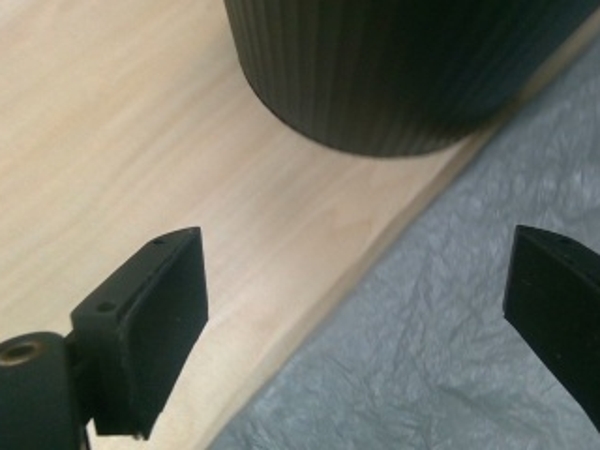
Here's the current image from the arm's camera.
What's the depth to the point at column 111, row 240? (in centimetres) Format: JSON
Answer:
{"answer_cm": 23.2}
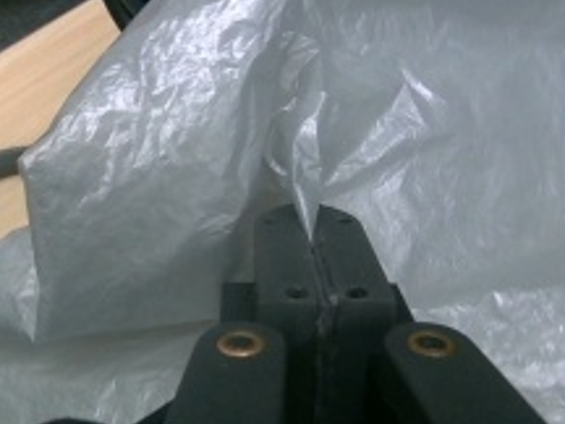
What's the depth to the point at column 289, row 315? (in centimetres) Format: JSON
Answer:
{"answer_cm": 8.0}
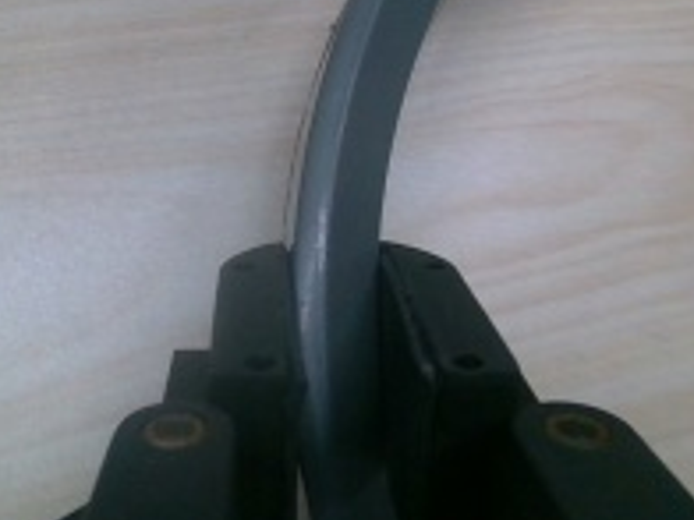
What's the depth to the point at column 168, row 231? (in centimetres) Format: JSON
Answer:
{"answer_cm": 14.2}
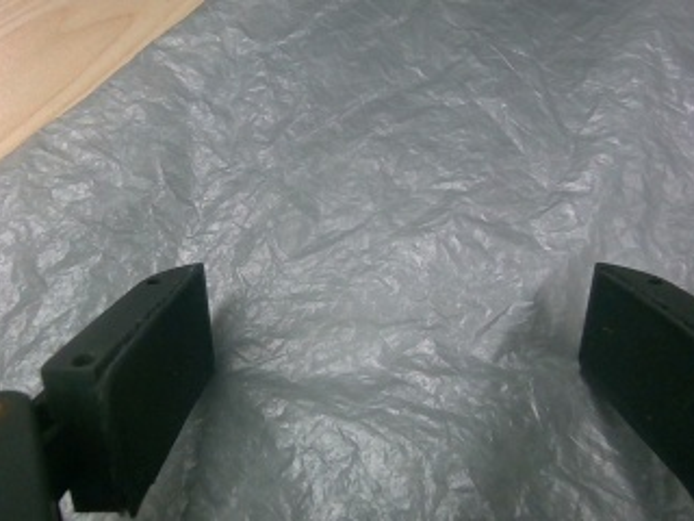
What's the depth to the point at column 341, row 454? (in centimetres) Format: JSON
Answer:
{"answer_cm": 9.4}
